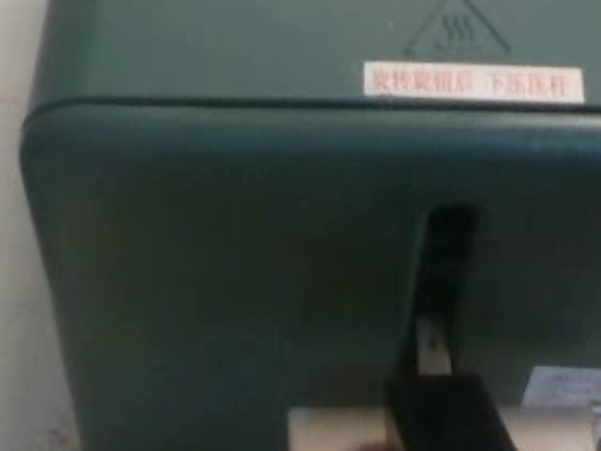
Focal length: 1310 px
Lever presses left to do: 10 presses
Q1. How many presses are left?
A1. 10 presses

Q2. Estimate the distance between the camera and the point at [387, 341].
A2. Close to 8.6 inches.

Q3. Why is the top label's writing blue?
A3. The writing on the top label is red, not blue.

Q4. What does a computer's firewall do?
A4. Filters network traffic

Q5. Estimate the camera's range to the lever located at [445, 413].
A5. Roughly 6.8 inches.

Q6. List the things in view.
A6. Green appliance, black lever, slot, labels

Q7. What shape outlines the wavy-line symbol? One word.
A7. Triangle

